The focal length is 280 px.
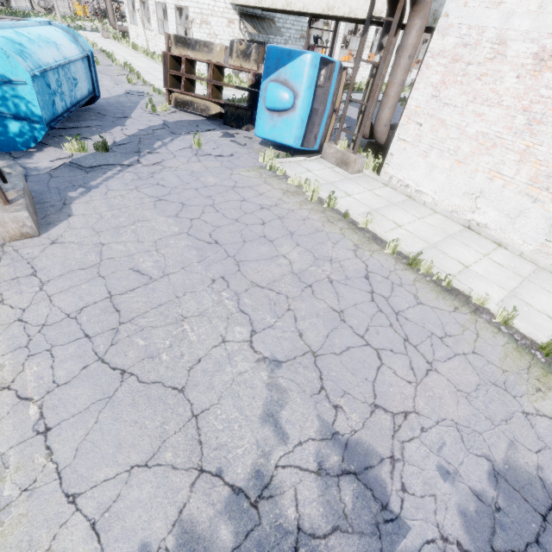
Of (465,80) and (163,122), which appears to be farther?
(163,122)

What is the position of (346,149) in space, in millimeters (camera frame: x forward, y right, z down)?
(10586, 2696, -4846)

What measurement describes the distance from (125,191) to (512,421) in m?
9.27

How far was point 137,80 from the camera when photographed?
58.2ft

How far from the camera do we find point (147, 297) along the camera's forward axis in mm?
4828

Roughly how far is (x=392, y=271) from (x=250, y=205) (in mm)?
4088

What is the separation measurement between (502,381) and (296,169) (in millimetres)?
8433

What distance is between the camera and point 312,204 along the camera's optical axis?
26.9 ft

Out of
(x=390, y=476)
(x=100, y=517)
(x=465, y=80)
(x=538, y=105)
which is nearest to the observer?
(x=100, y=517)

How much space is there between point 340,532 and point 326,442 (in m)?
0.83

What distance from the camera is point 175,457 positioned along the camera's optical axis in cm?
317

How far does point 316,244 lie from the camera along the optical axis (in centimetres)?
669

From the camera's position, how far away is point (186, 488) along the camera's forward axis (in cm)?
298

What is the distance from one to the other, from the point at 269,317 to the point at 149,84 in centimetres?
1939

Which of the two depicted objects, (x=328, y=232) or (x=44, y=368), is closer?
(x=44, y=368)

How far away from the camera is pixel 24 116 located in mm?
7789

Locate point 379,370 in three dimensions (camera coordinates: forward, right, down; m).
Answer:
(4.35, 1.64, 1.49)

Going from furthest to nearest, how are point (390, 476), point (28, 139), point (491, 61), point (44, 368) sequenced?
point (28, 139) > point (491, 61) > point (44, 368) > point (390, 476)

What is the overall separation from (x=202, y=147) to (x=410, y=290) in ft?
29.4

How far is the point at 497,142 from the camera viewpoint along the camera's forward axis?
7297 mm

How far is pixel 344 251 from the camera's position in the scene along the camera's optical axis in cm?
663

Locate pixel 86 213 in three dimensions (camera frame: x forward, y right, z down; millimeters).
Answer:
(6438, -4416, -1458)
